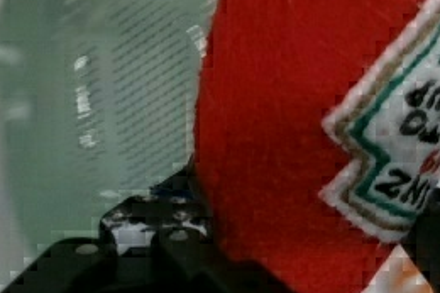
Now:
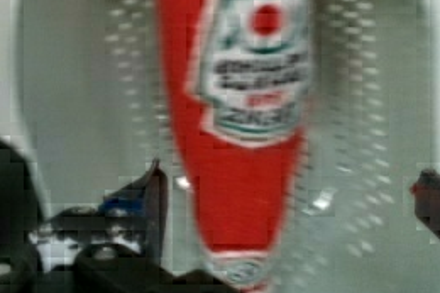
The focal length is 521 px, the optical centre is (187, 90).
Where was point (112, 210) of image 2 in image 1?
on the gripper
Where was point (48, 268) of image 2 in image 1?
on the gripper
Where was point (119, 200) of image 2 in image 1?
on the gripper
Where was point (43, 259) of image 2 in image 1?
on the gripper
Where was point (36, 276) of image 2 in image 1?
on the gripper
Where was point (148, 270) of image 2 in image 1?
on the gripper
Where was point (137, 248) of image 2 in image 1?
on the gripper
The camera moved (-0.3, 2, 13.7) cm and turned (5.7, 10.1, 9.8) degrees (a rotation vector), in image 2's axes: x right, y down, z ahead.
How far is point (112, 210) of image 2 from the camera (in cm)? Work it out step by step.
Same point in image 1: it moves with the camera, so can't triangulate
Depth ≈ 12.5 cm
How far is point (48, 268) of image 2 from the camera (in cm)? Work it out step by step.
Same point in image 1: it moves with the camera, so can't triangulate
Depth ≈ 10.4 cm
